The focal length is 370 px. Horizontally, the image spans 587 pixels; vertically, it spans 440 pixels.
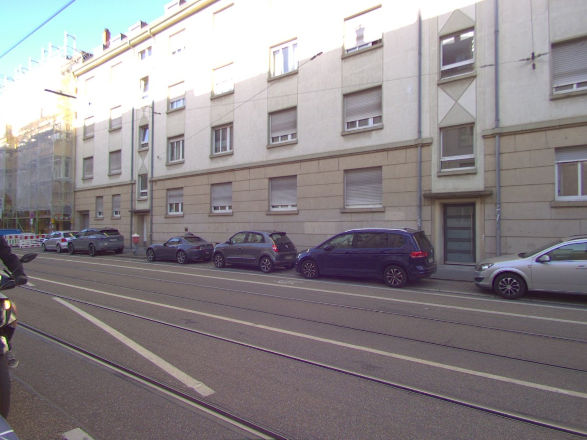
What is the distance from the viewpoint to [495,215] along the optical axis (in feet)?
41.8

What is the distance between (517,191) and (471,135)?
4333 millimetres

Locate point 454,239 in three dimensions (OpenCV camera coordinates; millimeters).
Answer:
(5858, 698, 13880)

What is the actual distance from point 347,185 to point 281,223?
372 centimetres

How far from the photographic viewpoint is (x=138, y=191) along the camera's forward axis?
24.7 meters

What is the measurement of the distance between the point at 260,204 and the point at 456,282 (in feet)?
32.4

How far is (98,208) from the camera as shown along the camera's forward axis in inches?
1098

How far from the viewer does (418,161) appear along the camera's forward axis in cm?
1417

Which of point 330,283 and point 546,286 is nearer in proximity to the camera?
point 546,286

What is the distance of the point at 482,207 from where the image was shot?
1298cm

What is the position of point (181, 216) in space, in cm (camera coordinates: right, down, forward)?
(-678, -23, 2175)

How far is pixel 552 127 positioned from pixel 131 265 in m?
16.3

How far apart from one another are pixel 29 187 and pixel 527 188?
36.0 meters

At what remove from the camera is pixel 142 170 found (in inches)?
961

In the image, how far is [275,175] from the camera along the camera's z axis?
1792cm

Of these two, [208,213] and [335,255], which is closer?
[335,255]

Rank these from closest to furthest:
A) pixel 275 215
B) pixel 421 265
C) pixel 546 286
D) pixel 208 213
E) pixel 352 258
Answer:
pixel 546 286, pixel 421 265, pixel 352 258, pixel 275 215, pixel 208 213

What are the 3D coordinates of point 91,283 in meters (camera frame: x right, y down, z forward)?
(-5.49, 1.69, 9.56)

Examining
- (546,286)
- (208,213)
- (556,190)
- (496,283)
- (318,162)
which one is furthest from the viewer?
(208,213)

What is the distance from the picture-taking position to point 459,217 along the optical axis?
45.2 feet

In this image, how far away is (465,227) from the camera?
1367 cm

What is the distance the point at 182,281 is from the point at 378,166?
9.07 metres
